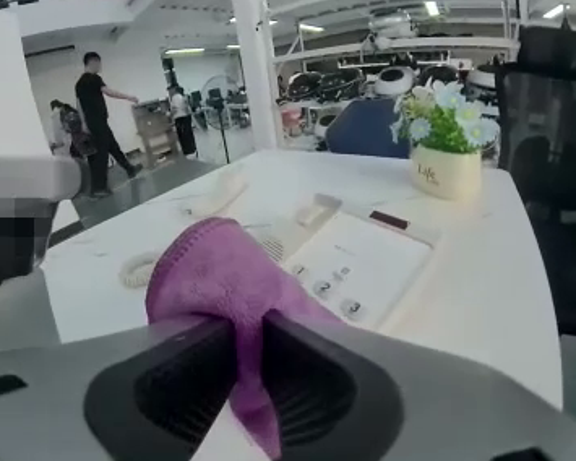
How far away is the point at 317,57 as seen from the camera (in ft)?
5.983

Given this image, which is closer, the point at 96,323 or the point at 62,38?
the point at 96,323

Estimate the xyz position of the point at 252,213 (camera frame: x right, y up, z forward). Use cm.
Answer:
(-6.2, 2.9, 42.5)

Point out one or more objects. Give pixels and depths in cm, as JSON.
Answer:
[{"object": "purple cloth", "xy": [210, 284], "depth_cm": 10.3}]

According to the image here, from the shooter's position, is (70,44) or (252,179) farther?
(70,44)

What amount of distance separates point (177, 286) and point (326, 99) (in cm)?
208.1

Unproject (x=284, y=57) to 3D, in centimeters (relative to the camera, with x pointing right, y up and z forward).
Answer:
(0.9, 154.9, 188.3)

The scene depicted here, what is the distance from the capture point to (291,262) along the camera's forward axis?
0.231m

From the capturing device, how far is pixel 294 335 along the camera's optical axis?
0.089m

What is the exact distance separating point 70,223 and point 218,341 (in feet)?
8.978

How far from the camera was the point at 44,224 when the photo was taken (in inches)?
4.74

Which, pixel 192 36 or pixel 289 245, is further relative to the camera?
pixel 192 36

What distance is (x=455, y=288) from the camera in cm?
24.2

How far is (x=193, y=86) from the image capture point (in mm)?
4191

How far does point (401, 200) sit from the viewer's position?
407 millimetres

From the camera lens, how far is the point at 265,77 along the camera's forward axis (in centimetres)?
199.6

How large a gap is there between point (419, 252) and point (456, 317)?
8.4cm

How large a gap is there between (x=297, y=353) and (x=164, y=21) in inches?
211.76
